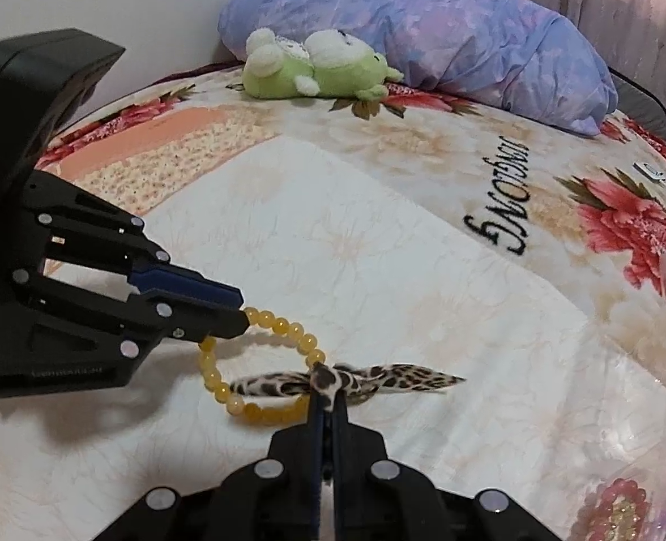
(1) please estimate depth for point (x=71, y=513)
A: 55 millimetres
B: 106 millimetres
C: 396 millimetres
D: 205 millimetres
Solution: B
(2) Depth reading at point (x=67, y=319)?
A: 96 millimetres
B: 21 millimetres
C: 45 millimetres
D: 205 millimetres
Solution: A
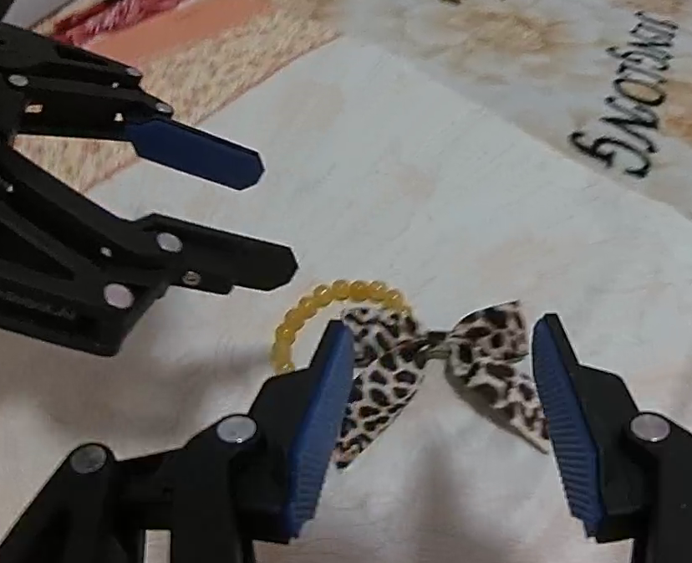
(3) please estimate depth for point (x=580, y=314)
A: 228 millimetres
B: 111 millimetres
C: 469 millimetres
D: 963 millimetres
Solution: A
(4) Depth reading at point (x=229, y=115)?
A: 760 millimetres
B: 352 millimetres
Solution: B
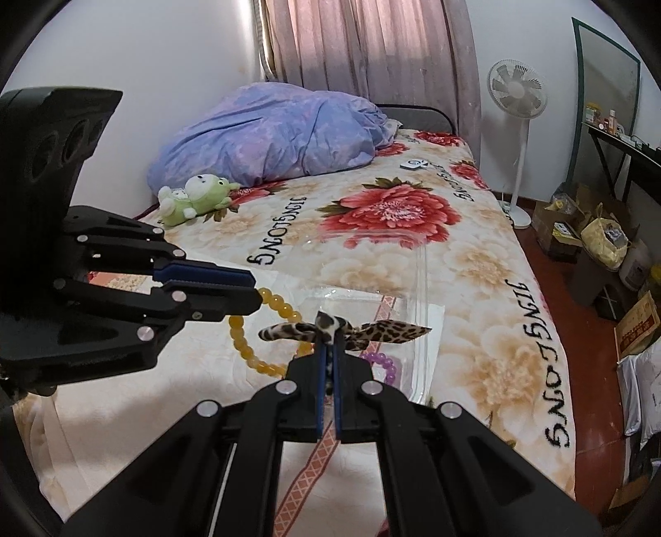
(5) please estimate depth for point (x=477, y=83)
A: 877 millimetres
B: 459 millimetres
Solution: A
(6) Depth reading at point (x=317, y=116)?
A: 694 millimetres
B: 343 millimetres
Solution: A
